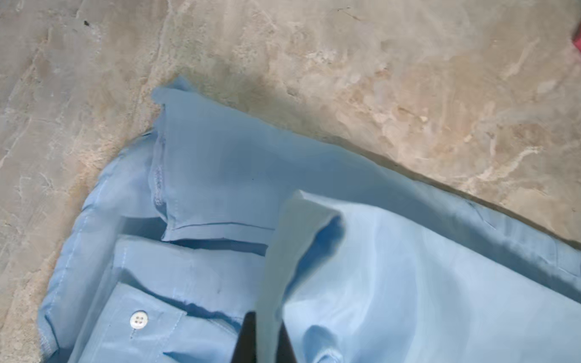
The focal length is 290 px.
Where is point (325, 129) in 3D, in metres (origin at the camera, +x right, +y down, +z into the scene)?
(0.032, -0.047, 0.274)

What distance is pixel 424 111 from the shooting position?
0.307 m

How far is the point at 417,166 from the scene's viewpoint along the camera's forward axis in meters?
0.300

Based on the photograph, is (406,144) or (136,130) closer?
(136,130)

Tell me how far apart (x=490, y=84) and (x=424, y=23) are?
0.321 ft

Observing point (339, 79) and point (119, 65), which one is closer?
point (119, 65)

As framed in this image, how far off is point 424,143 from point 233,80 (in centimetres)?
19.9

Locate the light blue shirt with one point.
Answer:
(431, 297)

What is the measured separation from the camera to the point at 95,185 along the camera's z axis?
0.660ft

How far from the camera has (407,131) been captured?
30.0cm

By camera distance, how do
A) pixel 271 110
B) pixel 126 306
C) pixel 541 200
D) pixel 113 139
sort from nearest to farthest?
pixel 126 306 < pixel 113 139 < pixel 271 110 < pixel 541 200

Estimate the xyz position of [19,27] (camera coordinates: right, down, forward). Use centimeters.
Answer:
(-21.9, -11.7, 20.0)

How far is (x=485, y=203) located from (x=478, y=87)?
0.380 ft

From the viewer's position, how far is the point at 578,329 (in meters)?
0.307

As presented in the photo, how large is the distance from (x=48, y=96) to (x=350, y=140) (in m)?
0.262

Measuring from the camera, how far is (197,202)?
214 millimetres

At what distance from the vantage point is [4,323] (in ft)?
0.623

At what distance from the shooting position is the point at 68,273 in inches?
7.75
